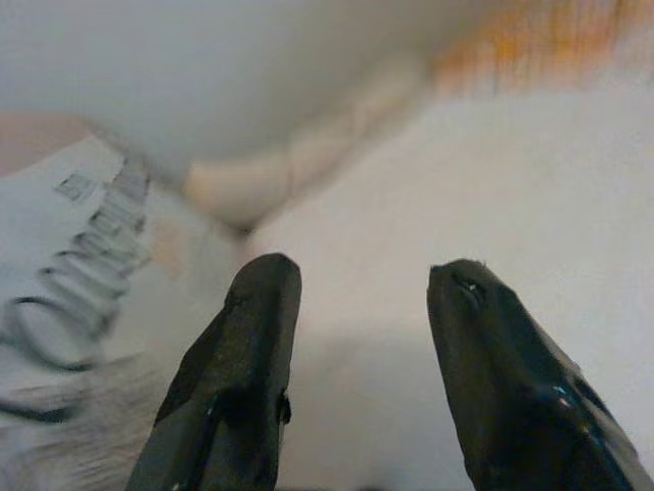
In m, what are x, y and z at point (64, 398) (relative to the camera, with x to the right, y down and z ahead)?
(-0.149, 0.085, 0.232)

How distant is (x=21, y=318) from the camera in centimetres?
26.1

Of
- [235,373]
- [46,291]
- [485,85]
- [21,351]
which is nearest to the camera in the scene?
[235,373]

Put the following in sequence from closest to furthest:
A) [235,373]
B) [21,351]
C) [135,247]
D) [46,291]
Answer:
[235,373] < [21,351] < [46,291] < [135,247]

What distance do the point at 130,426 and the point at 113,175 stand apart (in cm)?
54.3

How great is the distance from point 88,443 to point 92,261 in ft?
0.699

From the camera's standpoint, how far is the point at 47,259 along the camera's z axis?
0.338m

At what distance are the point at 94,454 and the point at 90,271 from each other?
7.81 inches

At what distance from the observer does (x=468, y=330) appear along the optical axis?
0.076 m

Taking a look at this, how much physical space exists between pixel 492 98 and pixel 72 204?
81.4 centimetres

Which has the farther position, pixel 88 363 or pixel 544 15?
pixel 544 15

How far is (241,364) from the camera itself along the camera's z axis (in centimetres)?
6.3

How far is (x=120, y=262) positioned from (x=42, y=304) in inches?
5.44

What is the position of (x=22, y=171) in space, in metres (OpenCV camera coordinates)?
(-0.340, -0.084, 0.457)

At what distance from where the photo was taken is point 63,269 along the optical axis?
34.1cm

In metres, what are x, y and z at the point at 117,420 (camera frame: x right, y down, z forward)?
(-0.126, 0.103, 0.244)

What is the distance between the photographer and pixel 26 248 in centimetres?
33.2

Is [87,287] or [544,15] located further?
[544,15]

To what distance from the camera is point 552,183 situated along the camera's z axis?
575mm

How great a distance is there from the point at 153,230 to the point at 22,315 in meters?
0.324

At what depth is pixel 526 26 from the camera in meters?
1.075

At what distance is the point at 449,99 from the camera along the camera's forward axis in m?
1.019

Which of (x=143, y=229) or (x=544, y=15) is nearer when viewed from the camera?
(x=143, y=229)
